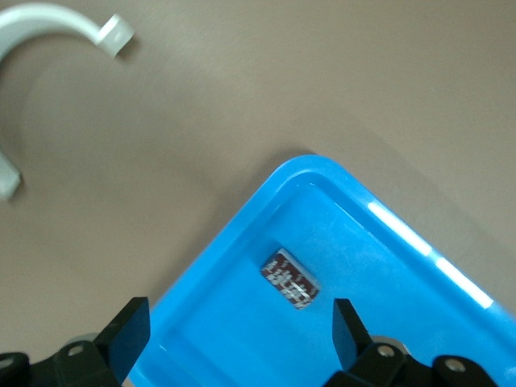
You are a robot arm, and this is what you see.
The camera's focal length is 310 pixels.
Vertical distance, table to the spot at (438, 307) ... 0.0 inches
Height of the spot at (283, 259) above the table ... 0.6 inches
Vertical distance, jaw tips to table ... 4.7 inches
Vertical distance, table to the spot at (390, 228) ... 1.1 inches
